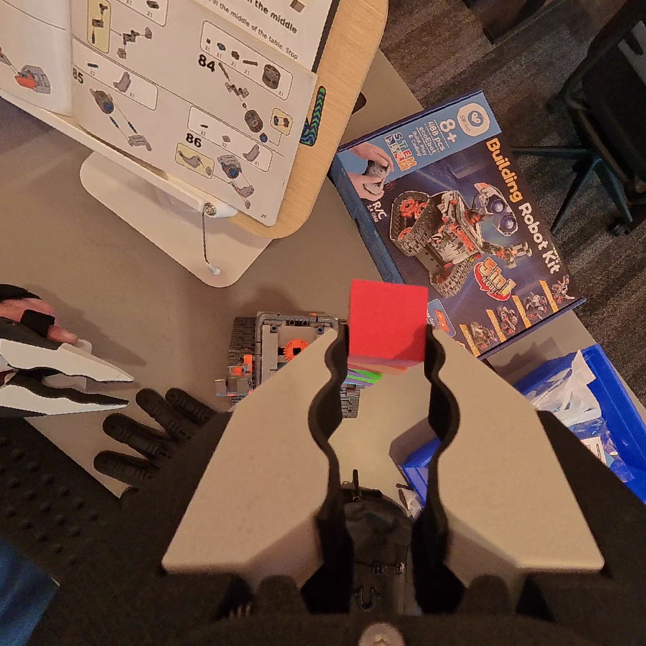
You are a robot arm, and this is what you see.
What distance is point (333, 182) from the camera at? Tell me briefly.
Maybe 23.2 inches.

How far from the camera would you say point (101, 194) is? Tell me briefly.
It's about 22.6 inches away.

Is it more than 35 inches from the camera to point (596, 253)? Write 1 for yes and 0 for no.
1

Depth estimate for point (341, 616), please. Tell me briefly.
Depth: 1.9 inches.

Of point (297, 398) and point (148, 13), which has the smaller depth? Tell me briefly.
Point (297, 398) is nearer.

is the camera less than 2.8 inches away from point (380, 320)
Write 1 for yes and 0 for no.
0

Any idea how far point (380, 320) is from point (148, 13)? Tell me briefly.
Roughly 13.0 inches in a straight line.

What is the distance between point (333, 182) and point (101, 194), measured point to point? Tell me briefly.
About 11.4 inches.

